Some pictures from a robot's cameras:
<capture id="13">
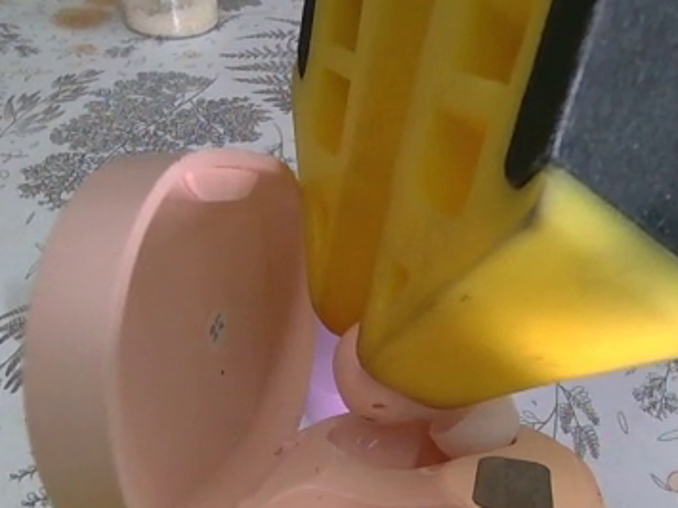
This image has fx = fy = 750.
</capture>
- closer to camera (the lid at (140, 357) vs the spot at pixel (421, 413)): the lid at (140, 357)
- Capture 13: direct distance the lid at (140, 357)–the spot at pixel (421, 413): 1.5 inches
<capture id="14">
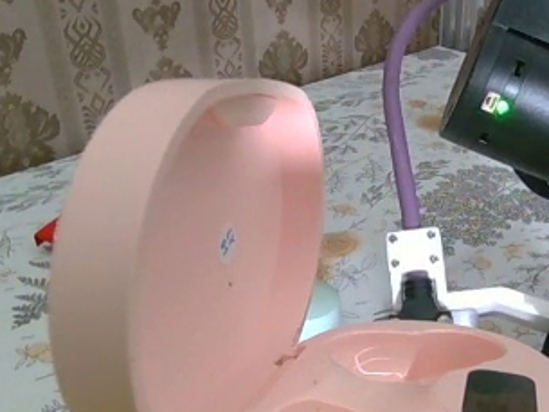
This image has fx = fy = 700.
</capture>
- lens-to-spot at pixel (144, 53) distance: 26.2 inches
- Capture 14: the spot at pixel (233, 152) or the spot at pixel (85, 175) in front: the spot at pixel (85, 175)
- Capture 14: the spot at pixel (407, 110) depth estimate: 27.5 inches
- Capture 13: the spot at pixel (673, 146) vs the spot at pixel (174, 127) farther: the spot at pixel (174, 127)
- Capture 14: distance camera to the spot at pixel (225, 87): 2.9 inches
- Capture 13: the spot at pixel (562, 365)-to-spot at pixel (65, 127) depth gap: 13.4 inches
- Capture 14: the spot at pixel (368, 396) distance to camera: 3.2 inches
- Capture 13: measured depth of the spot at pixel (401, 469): 3.4 inches
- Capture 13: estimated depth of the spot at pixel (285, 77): 18.9 inches
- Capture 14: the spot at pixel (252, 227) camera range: 3.8 inches
